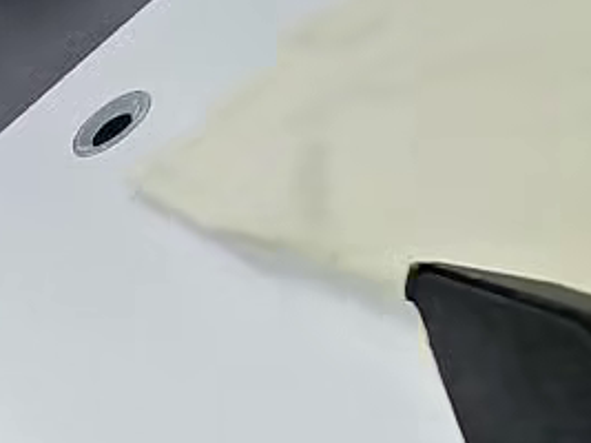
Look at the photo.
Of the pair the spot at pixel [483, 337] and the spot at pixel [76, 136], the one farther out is the spot at pixel [76, 136].
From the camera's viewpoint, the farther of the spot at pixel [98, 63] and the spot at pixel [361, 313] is the spot at pixel [98, 63].
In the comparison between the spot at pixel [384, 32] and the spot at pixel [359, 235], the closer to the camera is the spot at pixel [359, 235].
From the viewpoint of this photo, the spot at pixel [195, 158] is 380 millimeters away.
